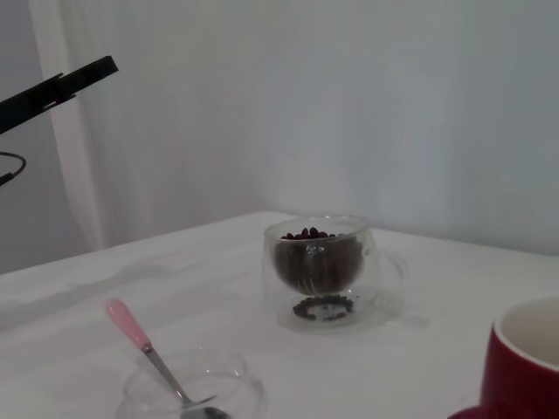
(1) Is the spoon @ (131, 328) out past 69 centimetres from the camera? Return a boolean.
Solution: False
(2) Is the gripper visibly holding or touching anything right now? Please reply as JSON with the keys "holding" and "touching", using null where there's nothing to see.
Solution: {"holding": null, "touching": null}
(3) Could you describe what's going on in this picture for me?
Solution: A clear glass cup filled with dark, bean-like pieces sits on a white surface in front of a pale backdrop. Nearby, a spoon with a pink handle rests in a small clear dish. A red and white object is partly in view at the lower right, and a black bar reaches in from the left.
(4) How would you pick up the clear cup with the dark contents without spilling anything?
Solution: By its handle, keeping it upright
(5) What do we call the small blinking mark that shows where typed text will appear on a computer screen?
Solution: The cursor
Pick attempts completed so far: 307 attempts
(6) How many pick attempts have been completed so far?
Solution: So far, 307 pick attempts have been completed.
